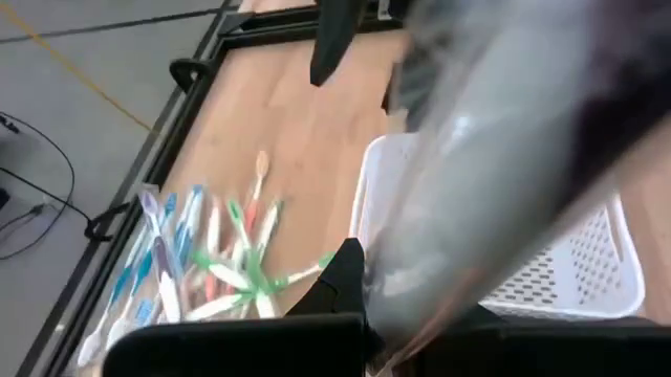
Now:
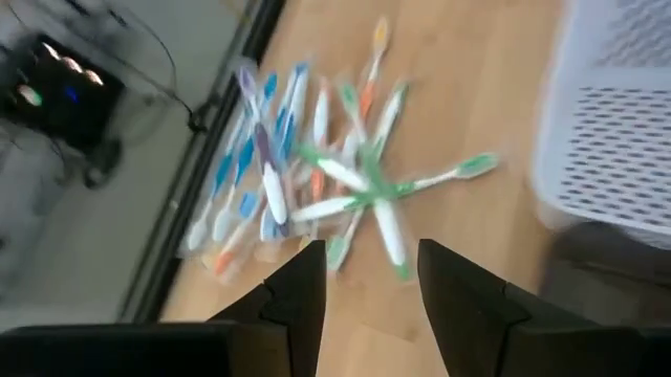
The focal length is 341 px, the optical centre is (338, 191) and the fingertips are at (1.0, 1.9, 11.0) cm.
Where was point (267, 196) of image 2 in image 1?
[163, 301]
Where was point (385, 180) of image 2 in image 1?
[265, 278]
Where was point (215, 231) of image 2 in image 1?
[108, 342]
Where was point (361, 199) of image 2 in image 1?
[246, 295]
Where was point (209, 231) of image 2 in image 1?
[102, 344]
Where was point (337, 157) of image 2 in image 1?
[226, 262]
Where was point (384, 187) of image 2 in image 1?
[263, 285]
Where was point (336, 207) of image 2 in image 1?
[224, 305]
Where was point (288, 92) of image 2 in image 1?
[186, 209]
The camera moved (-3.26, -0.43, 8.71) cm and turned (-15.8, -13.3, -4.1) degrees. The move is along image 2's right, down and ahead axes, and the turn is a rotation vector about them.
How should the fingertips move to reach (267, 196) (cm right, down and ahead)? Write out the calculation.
Same point in image 1: (163, 301)
Lens distortion: small, but the point shifts too little to triangulate reliably
Depth by eye ≈ 29.6 cm
Right of the camera = (x - centre x) × depth / focal length = (267 - 338) × 29.6 / 341 = -6.2 cm
Down from the camera = (y - centre y) × depth / focal length = (196 - 191) × 29.6 / 341 = 0.4 cm
Offset = (right, down, depth) - fingertips = (-6.2, 0.4, 29.6) - (1.0, 1.9, 11.0) = (-7.2, -1.5, 18.6) cm
Between the fingers? no
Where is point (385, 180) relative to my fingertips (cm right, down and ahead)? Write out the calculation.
Same point in image 1: (265, 278)
Lens distortion: small
Corrected for the turn = (265, 278) rotated by (15.8, 13.3, 4.1) degrees = (344, 179)
Disparity in x = 344 - 385 = -41 px
Pixels from centre = 344 - 338 = 6 px
Depth = (focal length × move right - pixels from centre × move ahead) / disparity = (341 × (-3.26) - 6 × 8.71) / (-41) = (-1111.66 - 52.26) / (-41) = -1163.92 / (-41) = 28.4 cm
Right of the camera = (x - centre x) × depth / focal length = (385 - 338) × 28.4 / 341 = 3.9 cm
Down from the camera = (y - centre y) × depth / focal length = (180 - 191) × 28.4 / 341 = -0.9 cm
Offset = (right, down, depth) - fingertips = (3.9, -0.9, 28.4) - (1.0, 1.9, 11.0) = (2.9, -2.8, 17.4) cm
Between the fingers? no
